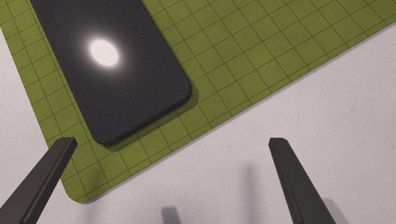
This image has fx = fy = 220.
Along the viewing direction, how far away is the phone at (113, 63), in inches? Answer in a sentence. The phone at (113, 63) is at a depth of 5.9 inches.
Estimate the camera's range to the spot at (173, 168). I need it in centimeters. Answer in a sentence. The estimated depth of the spot at (173, 168) from the camera is 14.2 centimeters.
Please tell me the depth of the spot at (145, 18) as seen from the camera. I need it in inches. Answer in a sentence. In this image, the depth of the spot at (145, 18) is roughly 6.1 inches.
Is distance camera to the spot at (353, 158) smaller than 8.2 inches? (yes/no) Yes
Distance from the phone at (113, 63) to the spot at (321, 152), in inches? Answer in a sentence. The direct distance between the spot at (321, 152) and the phone at (113, 63) works out to 5.8 inches.
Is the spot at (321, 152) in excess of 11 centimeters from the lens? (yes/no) Yes
